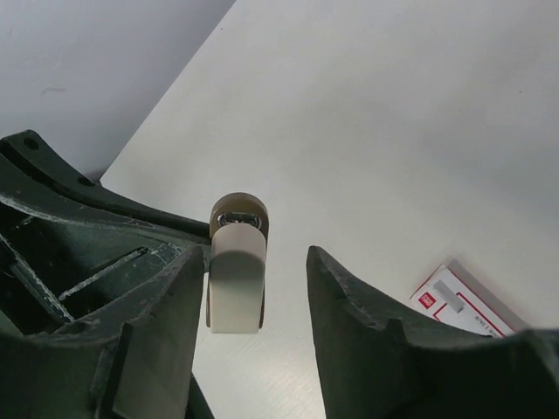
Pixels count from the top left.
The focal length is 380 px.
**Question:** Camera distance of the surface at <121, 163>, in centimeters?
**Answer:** 61.2 cm.

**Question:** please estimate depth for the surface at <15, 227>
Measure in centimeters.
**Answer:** 16.2 cm.

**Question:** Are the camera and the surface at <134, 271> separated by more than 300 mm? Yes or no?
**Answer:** No.

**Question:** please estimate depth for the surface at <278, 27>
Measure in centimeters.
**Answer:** 51.0 cm.

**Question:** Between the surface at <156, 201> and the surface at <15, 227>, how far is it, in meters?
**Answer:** 0.374 m.

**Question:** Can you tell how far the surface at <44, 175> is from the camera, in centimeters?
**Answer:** 17.3 cm.

